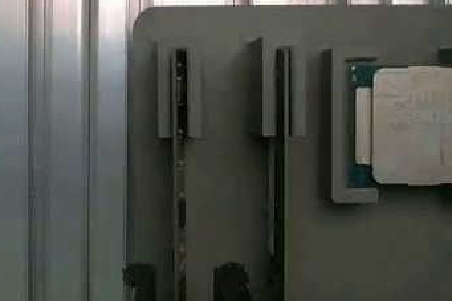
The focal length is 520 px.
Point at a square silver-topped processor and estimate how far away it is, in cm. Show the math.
Position in the image: (428, 133)
Edge pixels: (428, 66), (428, 184)
Span in pixels = 184 - 66 = 118 px
Actual span ≈ 4.3 cm
Depth = focal length · actual span / span in pixels = 520 · 4.3 / 118 = 18.9 cm
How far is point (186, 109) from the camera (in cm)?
18.2
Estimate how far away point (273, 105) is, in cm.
18.1
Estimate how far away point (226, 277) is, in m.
0.138
